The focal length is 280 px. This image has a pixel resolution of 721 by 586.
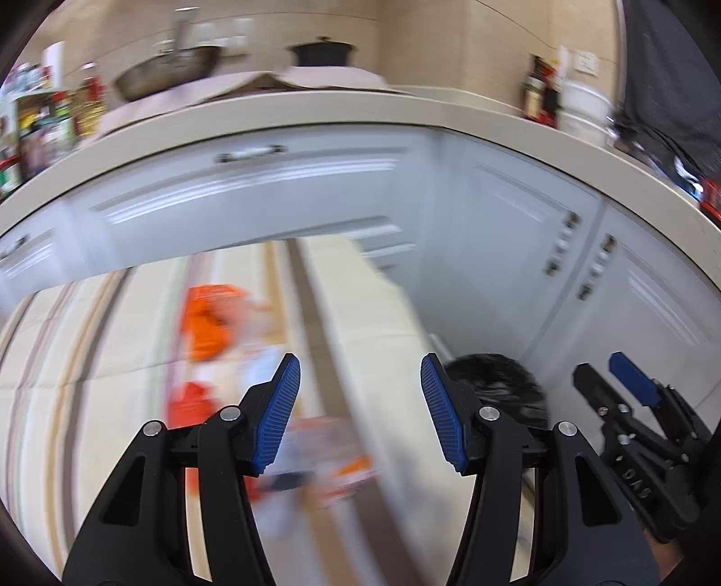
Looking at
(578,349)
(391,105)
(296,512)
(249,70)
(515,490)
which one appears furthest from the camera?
(249,70)

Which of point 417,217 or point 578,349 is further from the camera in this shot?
point 417,217

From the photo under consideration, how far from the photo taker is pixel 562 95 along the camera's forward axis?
49.5 centimetres

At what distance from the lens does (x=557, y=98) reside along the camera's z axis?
0.521 meters

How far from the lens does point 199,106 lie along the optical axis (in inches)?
12.24

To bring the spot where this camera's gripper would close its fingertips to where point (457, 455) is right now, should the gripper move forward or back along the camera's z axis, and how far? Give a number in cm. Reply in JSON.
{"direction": "back", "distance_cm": 6.6}

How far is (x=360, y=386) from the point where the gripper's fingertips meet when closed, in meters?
0.101

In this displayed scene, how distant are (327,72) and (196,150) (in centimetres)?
37.2

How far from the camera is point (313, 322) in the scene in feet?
0.902

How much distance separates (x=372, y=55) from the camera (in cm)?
80.6

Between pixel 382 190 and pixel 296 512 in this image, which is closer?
pixel 296 512

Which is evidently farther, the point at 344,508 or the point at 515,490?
the point at 344,508

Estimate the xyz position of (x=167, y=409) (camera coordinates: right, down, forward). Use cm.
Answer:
(-16.8, 10.2, 18.2)

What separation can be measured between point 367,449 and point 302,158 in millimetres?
478

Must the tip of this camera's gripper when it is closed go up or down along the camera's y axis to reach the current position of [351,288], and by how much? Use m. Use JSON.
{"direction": "up", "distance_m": 0.039}

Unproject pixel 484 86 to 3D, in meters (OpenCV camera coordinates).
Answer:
(0.342, -0.574, 0.566)

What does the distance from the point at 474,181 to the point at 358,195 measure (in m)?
0.252

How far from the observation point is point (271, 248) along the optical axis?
38.5 centimetres

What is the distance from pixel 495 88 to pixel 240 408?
913mm

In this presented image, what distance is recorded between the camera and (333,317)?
0.283 meters

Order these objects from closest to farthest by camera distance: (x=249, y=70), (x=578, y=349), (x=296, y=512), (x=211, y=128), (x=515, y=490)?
(x=515, y=490)
(x=296, y=512)
(x=211, y=128)
(x=578, y=349)
(x=249, y=70)

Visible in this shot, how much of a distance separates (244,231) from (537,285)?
567mm

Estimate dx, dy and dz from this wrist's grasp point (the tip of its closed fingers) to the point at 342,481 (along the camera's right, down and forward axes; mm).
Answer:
(-11, 74, 2)

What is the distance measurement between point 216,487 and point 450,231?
66.9 cm

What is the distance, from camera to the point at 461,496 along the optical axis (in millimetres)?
147

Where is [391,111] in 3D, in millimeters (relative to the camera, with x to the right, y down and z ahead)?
(57, -349, 457)

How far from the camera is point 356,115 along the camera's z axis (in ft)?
1.434
